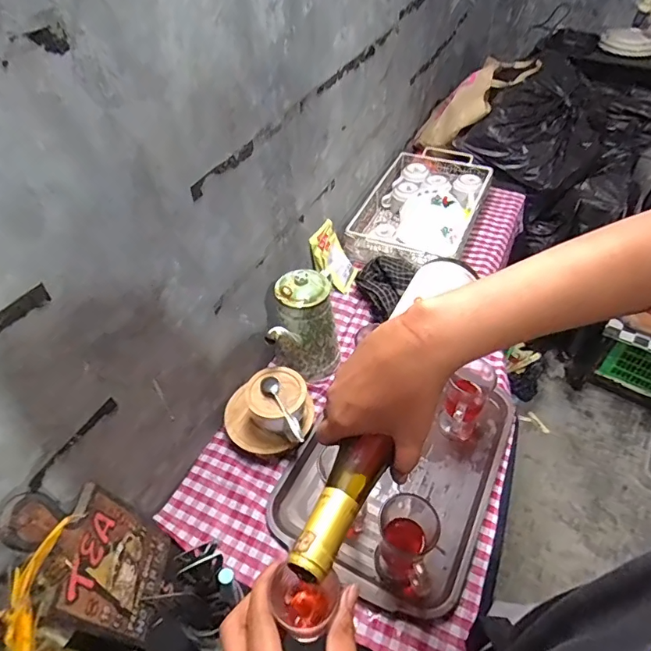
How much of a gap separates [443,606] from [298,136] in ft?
2.461

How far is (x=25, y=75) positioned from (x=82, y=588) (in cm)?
52.3

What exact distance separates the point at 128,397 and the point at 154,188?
0.266 meters

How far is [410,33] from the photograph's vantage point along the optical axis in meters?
1.117

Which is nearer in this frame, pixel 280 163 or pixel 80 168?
pixel 80 168

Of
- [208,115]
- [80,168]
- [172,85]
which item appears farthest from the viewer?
[208,115]

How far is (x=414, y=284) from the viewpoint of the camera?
495mm

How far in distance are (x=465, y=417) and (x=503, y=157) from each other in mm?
856

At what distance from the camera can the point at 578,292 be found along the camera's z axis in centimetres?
31.7

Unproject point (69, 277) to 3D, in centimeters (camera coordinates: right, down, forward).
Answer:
(-25.3, -4.8, 45.4)

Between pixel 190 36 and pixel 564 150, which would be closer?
pixel 190 36

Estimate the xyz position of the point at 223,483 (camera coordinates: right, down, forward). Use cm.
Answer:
(-17.0, 26.4, 76.6)

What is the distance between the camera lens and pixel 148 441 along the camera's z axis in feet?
2.192

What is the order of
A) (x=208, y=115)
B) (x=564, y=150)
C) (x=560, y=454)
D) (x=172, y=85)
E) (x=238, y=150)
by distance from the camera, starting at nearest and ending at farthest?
(x=172, y=85), (x=208, y=115), (x=238, y=150), (x=564, y=150), (x=560, y=454)

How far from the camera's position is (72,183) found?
1.402 feet

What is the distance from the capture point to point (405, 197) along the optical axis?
1180 millimetres

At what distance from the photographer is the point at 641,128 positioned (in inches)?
63.22

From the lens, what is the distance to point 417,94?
1355mm

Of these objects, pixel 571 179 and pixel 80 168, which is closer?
pixel 80 168

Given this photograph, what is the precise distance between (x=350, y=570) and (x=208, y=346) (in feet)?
1.279

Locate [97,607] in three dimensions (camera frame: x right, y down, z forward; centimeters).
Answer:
(-26.7, 33.1, 53.7)

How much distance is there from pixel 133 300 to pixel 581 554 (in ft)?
4.821

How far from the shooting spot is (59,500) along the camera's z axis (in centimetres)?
53.4
